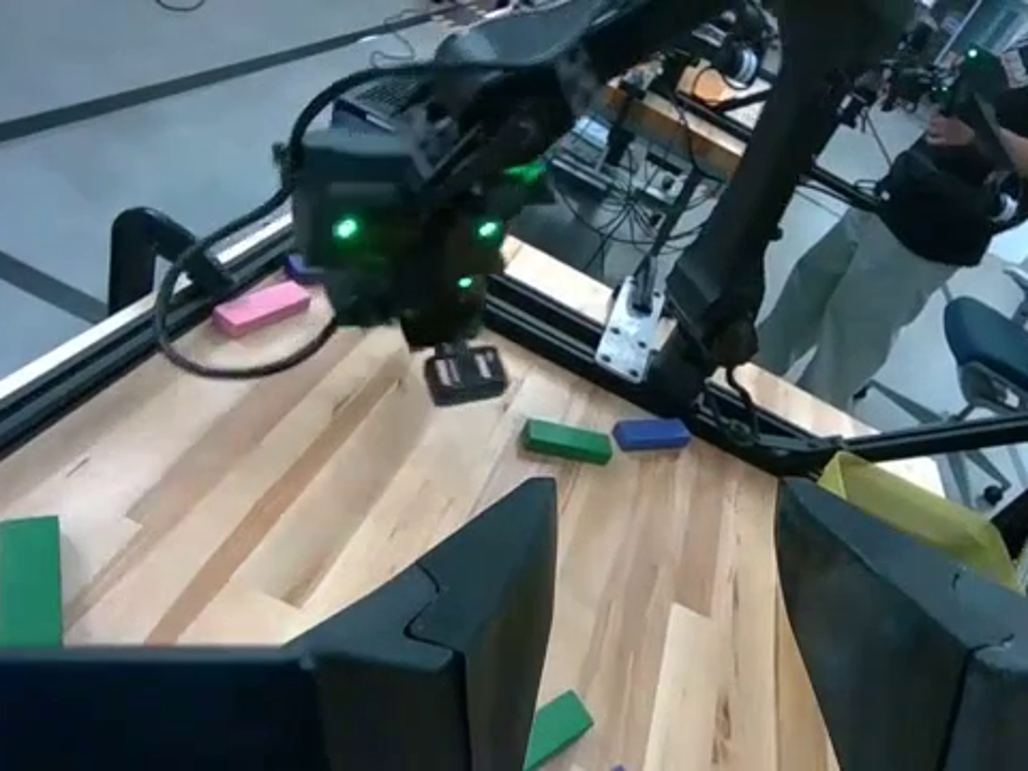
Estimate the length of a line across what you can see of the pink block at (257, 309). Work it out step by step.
True size ≈ 7.3 cm
Opposite edges: (217, 325), (305, 291)
Size in the image = sqrt((305 - 217)^2 + (325 - 291)^2) = 94 px
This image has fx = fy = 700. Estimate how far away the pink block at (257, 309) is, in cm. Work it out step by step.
Distance from the camera = focal length * true size / size in the image = 700 * 7.3 / 94 = 54.4 cm
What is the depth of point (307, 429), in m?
0.49
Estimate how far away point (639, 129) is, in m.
1.55
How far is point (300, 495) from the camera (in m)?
0.45
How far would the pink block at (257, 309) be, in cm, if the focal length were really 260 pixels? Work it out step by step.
Distance from the camera = focal length * true size / size in the image = 260 * 7.3 / 94 = 20.2 cm
